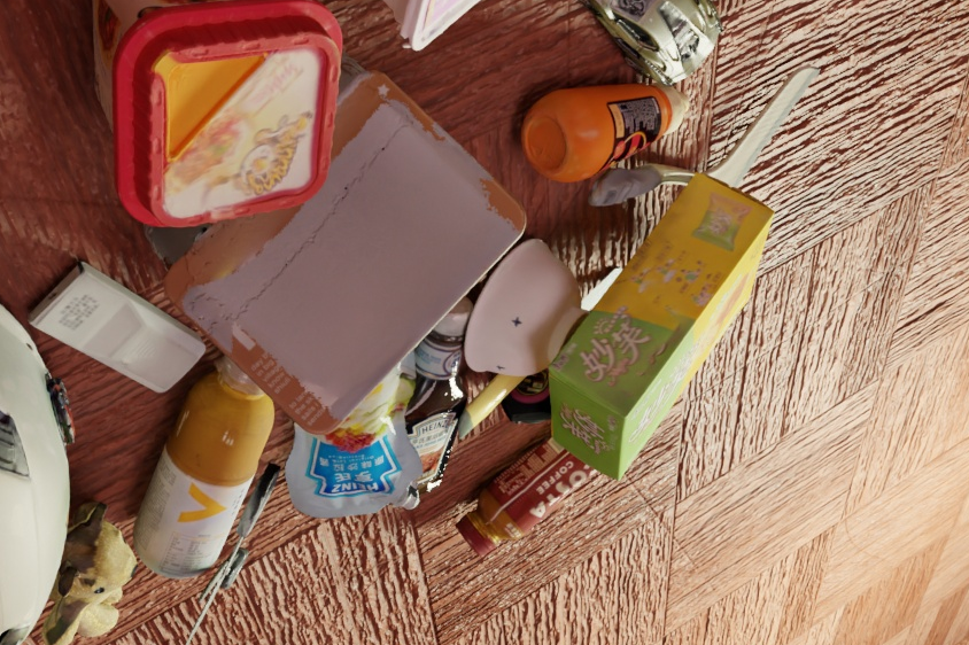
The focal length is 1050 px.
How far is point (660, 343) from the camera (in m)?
0.81
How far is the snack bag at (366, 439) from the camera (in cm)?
81.5
